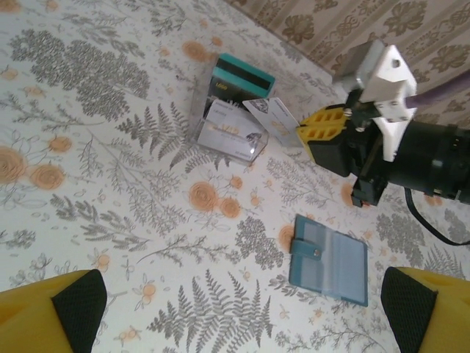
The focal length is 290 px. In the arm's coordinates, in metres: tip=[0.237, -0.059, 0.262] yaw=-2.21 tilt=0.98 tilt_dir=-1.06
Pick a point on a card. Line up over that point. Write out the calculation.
Card: pixel (269, 117)
Where the gripper would land: (118, 295)
Gap right in the picture ≈ 0.124 m
Gap up in the picture ≈ 0.193 m
Picture right, in the arm's axes = (cos(yaw), sin(yaw)) = (cos(-2.21), sin(-2.21)) = (-0.597, -0.803)
Picture up, in the arm's axes = (-sin(yaw), cos(yaw)) = (0.803, -0.597)
Move = gap right * picture right + gap up * picture up = 0.124 * (-0.597, -0.803) + 0.193 * (0.803, -0.597) = (0.081, -0.215) m
New position = tip + move = (0.237, -0.059) + (0.081, -0.215) = (0.318, -0.274) m
Length of the move = sqrt(0.081^2 + (-0.215)^2) = 0.230 m
Lined up before the move (within 0.02 m)? 0.230 >= 0.02, so no
